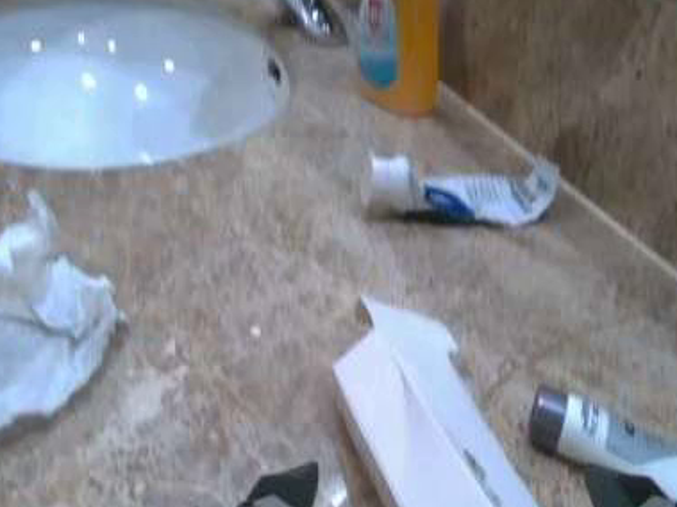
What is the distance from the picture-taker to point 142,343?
318 mm

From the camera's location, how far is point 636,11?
374 millimetres

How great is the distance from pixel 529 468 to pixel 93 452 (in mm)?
195

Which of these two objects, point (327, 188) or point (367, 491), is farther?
point (327, 188)

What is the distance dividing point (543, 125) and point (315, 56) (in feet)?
0.895

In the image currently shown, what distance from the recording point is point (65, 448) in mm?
268

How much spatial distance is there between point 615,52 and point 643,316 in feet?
0.487

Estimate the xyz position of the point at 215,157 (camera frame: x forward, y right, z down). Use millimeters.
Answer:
(468, -92, -55)

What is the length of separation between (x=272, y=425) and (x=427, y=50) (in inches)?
13.18

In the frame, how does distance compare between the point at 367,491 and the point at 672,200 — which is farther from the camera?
the point at 672,200

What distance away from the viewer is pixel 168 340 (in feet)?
1.048

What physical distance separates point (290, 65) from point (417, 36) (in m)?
0.158

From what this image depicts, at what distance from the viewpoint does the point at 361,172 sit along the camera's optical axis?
17.97 inches

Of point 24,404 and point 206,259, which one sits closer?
point 24,404

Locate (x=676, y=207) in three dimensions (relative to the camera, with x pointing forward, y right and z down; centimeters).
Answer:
(36.2, 22.6, -2.4)

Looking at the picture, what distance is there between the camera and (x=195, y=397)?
0.957ft

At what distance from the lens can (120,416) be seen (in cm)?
28.2

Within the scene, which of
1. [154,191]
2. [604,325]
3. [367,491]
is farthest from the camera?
[154,191]

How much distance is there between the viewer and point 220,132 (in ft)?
1.769

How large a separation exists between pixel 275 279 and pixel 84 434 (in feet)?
0.401

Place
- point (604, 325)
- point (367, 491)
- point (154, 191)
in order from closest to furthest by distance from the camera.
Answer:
point (367, 491) → point (604, 325) → point (154, 191)

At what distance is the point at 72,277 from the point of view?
329mm

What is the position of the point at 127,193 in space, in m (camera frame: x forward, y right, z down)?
(0.427, -0.143, -0.030)
